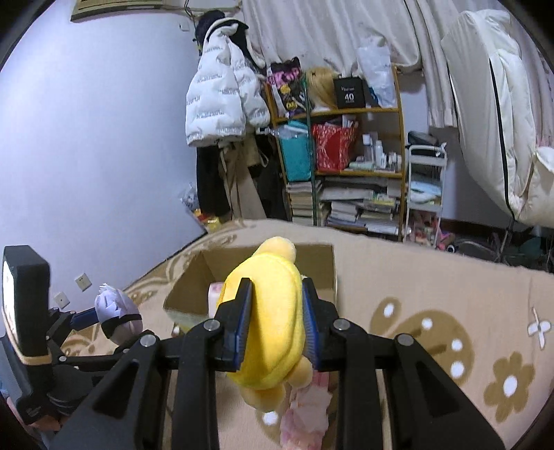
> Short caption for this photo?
Gripper at work in a cluttered room
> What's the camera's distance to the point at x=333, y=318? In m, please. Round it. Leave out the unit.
0.08
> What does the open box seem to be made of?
It seems to be made of cardboard.
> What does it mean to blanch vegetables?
boil briefly, then chill in ice water
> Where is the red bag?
on the shelf rack
